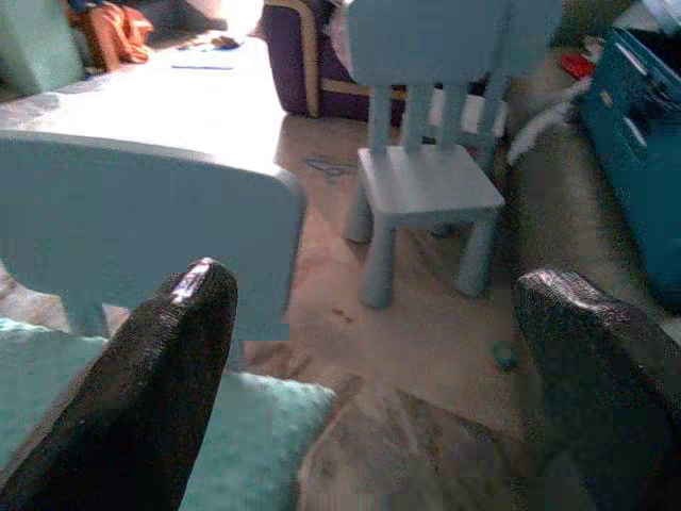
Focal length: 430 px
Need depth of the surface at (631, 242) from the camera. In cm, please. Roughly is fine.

62 cm

